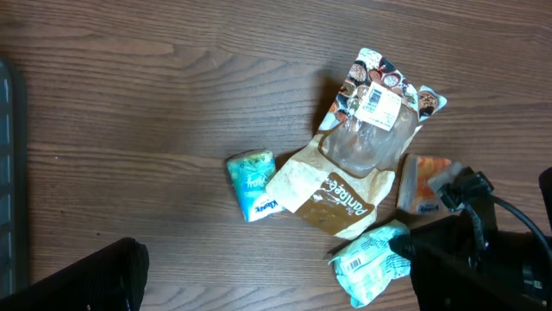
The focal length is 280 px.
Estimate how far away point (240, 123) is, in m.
0.33
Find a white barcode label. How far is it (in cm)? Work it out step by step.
Position in the image: (380, 104)
Edge pixels: (371, 123), (388, 90)
Size in pixels = √((388 − 371)² + (123 − 90)²) = 37 px
Physical size ≈ 3.8 cm
Depth = focal length × physical size ÷ size in pixels = 280 × 3.8 ÷ 37 = 28.8 cm
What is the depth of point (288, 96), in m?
0.34
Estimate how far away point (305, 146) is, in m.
0.35
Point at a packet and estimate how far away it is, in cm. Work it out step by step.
Position in the image: (330, 185)
Edge pixels: (308, 221), (405, 79)
Size in pixels = √((405 − 308)² + (221 − 79)²) = 172 px
Physical size ≈ 18.9 cm
Depth = focal length × physical size ÷ size in pixels = 280 × 18.9 ÷ 172 = 30.8 cm
